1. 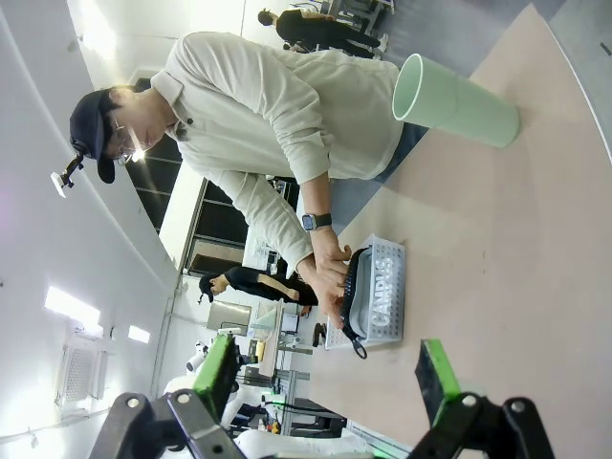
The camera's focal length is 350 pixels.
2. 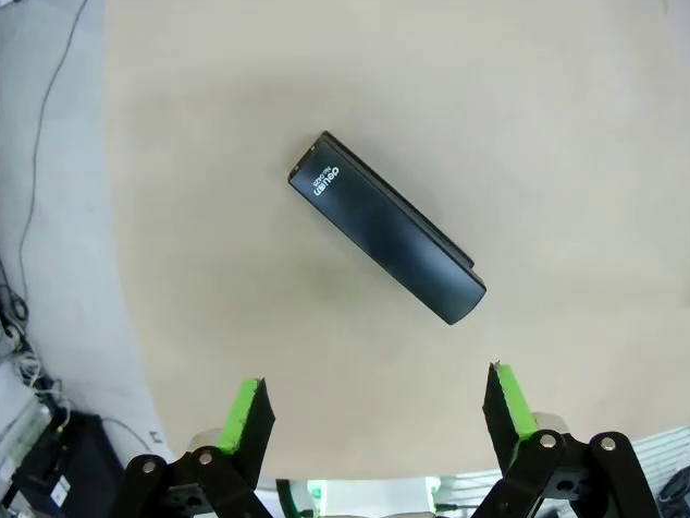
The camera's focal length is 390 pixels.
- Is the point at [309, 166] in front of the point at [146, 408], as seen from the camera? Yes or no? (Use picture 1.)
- no
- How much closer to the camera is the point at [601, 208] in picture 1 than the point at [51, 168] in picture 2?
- 32.4 in
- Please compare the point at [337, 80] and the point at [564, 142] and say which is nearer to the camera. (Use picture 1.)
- the point at [564, 142]
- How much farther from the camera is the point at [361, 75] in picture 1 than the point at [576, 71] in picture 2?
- 21.6 in
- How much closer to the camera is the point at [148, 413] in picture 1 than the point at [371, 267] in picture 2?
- 5.9 in
